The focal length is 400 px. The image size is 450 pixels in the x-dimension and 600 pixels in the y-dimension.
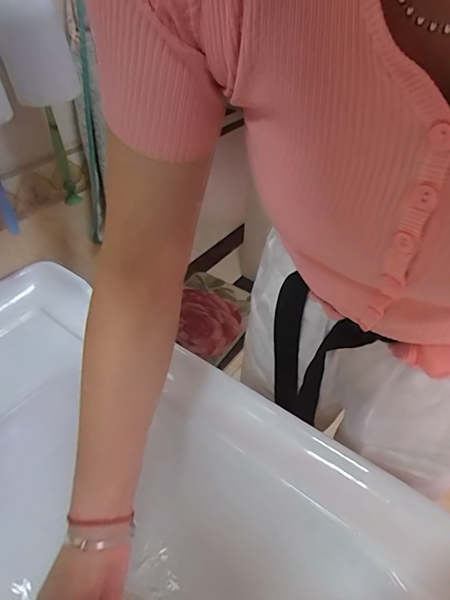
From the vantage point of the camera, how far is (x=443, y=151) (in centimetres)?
18.2

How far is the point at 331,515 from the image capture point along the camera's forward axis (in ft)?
1.450

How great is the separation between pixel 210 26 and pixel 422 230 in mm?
150

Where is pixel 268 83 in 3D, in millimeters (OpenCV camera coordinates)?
(22, -113, 210)

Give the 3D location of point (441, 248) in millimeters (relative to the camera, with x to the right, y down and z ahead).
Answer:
(116, -27, 215)

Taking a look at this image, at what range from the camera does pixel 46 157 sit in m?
0.561

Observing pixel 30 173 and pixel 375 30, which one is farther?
pixel 30 173

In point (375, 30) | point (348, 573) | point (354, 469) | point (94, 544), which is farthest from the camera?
point (354, 469)

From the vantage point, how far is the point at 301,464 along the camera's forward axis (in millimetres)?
465

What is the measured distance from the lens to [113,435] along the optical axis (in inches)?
13.40

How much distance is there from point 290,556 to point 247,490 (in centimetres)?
7.8

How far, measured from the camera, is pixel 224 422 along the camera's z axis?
0.473 metres

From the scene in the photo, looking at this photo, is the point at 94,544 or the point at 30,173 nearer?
the point at 94,544

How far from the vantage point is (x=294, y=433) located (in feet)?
1.559

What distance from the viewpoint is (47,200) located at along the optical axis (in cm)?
59.4

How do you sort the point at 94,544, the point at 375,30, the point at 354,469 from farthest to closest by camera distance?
the point at 354,469 > the point at 94,544 > the point at 375,30

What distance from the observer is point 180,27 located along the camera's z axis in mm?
207

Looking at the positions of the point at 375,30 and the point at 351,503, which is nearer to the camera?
the point at 375,30

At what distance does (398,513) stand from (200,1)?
0.474 meters

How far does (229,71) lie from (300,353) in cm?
34.0

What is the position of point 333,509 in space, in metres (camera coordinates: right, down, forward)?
(0.120, 0.231, 0.444)

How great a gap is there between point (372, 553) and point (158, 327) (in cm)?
32.0

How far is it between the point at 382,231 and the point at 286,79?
0.095m
